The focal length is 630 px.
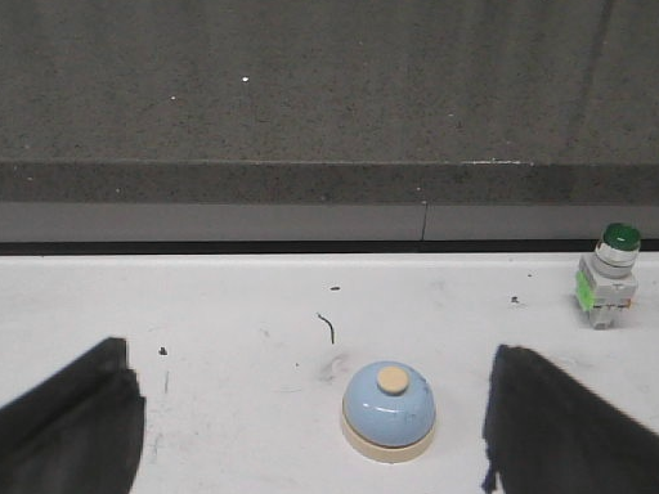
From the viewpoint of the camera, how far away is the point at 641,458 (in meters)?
0.078

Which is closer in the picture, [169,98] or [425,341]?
[425,341]

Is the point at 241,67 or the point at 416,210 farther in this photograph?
the point at 241,67

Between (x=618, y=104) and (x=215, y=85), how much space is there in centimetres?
37.1

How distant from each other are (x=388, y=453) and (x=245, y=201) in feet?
0.766

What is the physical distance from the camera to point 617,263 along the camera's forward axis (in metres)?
0.452

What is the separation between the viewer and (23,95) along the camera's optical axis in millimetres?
579

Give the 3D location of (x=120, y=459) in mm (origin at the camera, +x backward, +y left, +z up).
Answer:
(-97, 32, -33)

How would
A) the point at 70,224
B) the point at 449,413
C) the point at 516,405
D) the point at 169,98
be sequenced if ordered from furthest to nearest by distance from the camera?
the point at 169,98 → the point at 70,224 → the point at 449,413 → the point at 516,405

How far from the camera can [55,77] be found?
61.0cm

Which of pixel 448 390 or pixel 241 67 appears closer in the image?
pixel 448 390

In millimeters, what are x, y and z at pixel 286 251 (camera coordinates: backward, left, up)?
(-563, 39, -4)

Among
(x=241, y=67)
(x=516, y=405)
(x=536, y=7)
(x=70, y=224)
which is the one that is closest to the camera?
(x=516, y=405)

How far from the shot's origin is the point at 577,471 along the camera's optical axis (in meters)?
0.087

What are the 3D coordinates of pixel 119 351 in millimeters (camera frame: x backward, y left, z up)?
(-102, 34, -17)

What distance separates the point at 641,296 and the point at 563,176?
11.8 cm

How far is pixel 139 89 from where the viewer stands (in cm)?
59.2

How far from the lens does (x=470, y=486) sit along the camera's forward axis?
1.276 ft

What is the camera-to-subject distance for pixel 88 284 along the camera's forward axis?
52.3 cm

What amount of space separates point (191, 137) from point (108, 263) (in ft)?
0.431

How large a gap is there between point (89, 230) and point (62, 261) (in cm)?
3.5

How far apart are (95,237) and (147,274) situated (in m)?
0.061

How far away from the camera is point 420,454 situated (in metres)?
0.406
